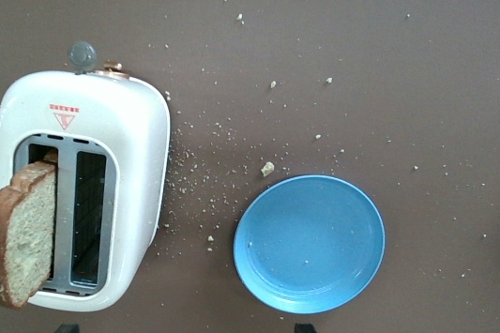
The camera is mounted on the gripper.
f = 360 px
<question>From the camera's view, which way would the white toaster have to be slid to move it toward the gripper, left or right?</question>
<answer>right</answer>
<question>Which vertical edge of the picture, right or left, is nearest to the white toaster?</question>
<answer>left</answer>
